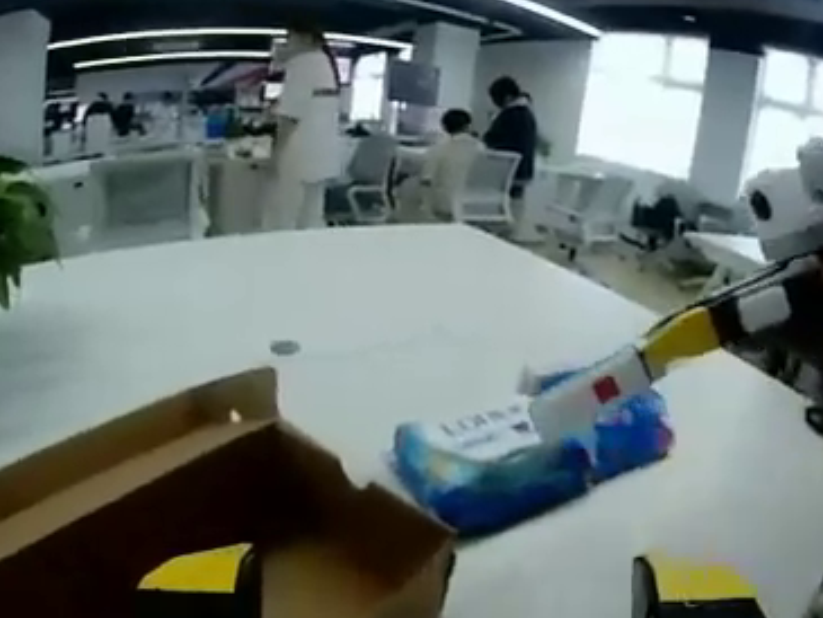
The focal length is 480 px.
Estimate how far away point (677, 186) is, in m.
4.359
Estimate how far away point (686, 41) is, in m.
4.027
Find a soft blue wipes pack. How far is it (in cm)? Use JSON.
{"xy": [483, 468], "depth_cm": 34.5}
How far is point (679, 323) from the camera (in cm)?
26.1
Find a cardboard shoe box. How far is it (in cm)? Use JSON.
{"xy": [57, 546], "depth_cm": 19.4}
